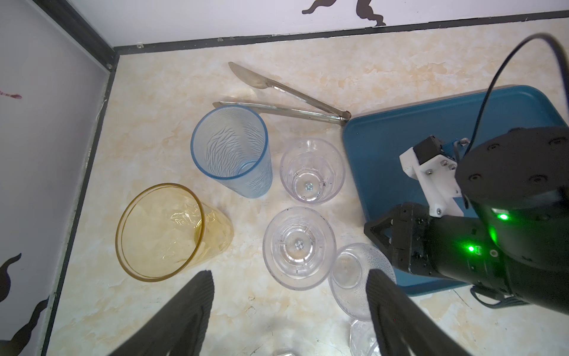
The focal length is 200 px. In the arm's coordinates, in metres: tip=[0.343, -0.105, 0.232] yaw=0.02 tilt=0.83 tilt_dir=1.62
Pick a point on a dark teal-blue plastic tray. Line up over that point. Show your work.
Dark teal-blue plastic tray: pixel (380, 135)
Where the gripper would land: (292, 261)
Offset right in the image ~ 0.157 m
Offset up in the image ~ 0.192 m
Image right, in the arm's axes = (cos(yaw), sin(yaw)) = (cos(0.02), sin(0.02)) = (1.000, 0.020)
Image up, in the arm's axes = (-sin(yaw), cos(yaw)) = (-0.020, 1.000)
Move = offset right * image right + offset up * image up = 0.157 * (1.000, 0.020) + 0.192 * (-0.020, 1.000) = (0.153, 0.195) m
Target = tip + move = (0.343, -0.105) + (0.153, 0.195) = (0.496, 0.090) m
Length of the move = sqrt(0.153**2 + 0.195**2) = 0.248 m
Lined up to begin with (within 0.02 m)? 0.248 >= 0.02, so no
